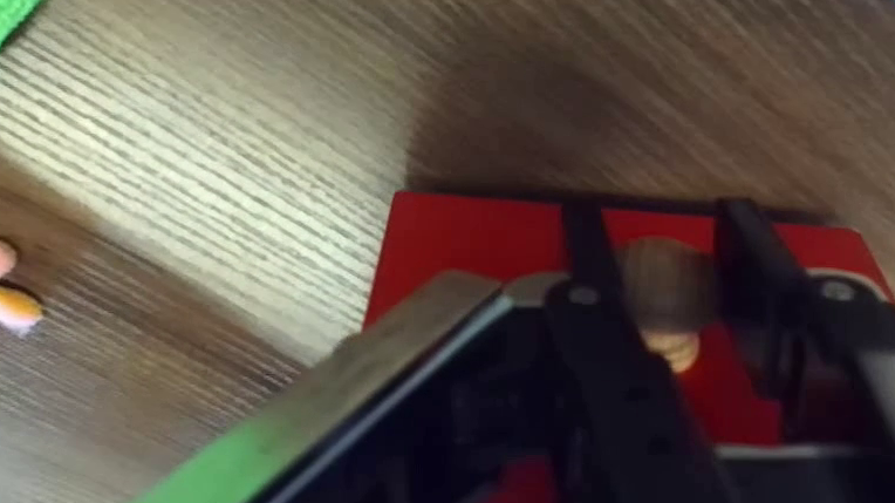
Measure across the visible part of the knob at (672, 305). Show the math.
Actual size ~ 2.5 cm
Edge pixels: (663, 238), (681, 371)
Size in pixels = sqrt((681 - 663)**2 + (371 - 238)**2) = 134 px
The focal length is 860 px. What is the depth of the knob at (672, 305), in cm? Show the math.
Distance = focal length * actual size / size in pixels = 860 * 2.5 / 134 = 16.0 cm
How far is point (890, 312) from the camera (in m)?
0.120
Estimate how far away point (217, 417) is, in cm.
27.6
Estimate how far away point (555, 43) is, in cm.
19.7
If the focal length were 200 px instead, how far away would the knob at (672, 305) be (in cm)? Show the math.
Distance = focal length * actual size / size in pixels = 200 * 2.5 / 134 = 3.7 cm
